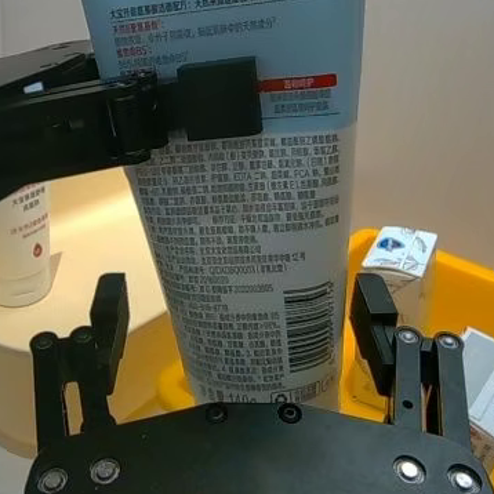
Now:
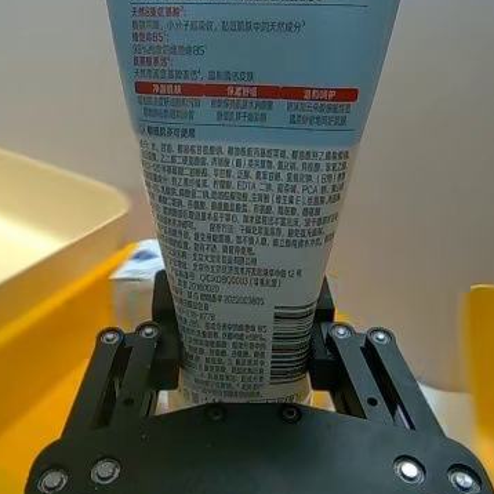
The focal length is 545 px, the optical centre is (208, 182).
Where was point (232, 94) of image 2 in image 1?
moved
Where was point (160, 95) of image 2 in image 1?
moved
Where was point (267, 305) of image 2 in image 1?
moved
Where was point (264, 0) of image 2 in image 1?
moved
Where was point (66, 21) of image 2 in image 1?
hidden
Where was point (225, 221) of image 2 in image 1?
moved
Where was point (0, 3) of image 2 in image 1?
out of view
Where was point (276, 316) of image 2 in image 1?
moved
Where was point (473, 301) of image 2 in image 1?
out of view
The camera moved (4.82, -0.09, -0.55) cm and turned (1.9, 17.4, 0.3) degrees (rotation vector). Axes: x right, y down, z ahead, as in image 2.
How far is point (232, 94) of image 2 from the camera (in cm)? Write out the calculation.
Same point in image 1: it moved, so can't triangulate
Depth by eye: about 11.0 cm
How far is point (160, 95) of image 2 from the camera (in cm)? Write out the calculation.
Same point in image 1: it moved, so can't triangulate
Depth by eye: about 11.4 cm
